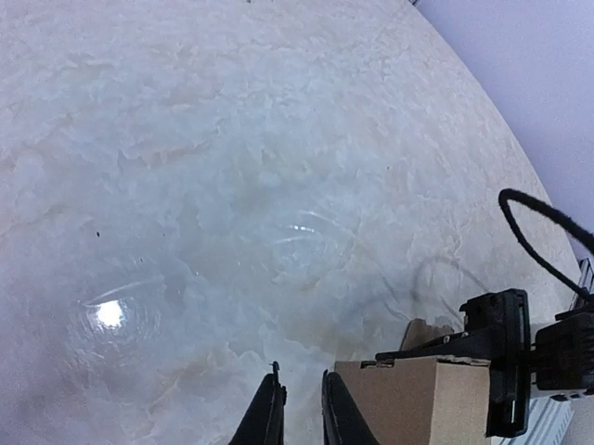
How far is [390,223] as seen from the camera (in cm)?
28.2

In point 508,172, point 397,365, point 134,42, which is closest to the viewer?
point 397,365

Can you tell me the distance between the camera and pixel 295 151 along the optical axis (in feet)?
0.885

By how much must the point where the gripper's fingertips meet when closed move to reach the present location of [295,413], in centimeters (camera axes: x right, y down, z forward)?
(-0.3, 7.1, 9.2)

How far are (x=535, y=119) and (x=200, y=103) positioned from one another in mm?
652

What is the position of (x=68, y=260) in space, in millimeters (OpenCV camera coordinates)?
(-139, 22, 164)

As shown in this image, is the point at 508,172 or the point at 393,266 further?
the point at 508,172

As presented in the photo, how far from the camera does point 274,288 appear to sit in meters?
0.215

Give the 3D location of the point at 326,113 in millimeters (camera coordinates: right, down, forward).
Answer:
(27, -106, 305)

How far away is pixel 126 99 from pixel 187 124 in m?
0.056

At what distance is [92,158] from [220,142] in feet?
0.321

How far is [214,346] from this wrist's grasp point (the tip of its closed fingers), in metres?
0.107

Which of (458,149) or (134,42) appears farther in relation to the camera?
(458,149)

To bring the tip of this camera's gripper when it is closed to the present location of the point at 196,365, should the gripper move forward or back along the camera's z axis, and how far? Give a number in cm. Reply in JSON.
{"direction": "forward", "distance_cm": 8.1}

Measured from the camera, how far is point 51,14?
0.713ft

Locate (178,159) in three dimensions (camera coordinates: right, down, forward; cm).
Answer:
(-8.5, -4.5, 22.2)

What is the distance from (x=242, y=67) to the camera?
0.285 metres

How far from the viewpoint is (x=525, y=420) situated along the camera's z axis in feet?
0.476

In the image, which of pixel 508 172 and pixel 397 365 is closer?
pixel 397 365

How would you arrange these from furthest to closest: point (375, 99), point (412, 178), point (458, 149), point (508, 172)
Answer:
1. point (508, 172)
2. point (458, 149)
3. point (375, 99)
4. point (412, 178)

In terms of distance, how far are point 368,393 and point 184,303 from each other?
0.122 meters

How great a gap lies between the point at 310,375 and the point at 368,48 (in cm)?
40.3

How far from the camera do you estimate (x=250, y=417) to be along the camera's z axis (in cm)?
6.8

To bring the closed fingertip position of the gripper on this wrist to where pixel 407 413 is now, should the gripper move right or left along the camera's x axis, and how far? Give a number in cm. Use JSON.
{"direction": "right", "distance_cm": 5.3}

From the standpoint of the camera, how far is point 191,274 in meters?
0.196

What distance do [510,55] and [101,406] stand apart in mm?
820

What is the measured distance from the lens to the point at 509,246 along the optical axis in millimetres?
362
